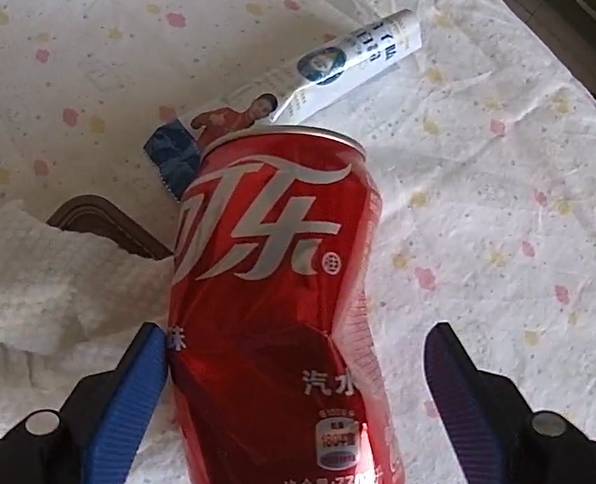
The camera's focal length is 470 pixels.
1. Does the spot at (158, 272) fall at a range of less than 6 centimeters from the camera? Answer yes or no.
No
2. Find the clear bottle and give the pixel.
Not visible
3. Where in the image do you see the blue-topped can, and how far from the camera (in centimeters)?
No blue-topped can in this image
4. How far do you reckon the spot at (557, 471) is from the spot at (315, 87)?
Around 15.2 centimeters
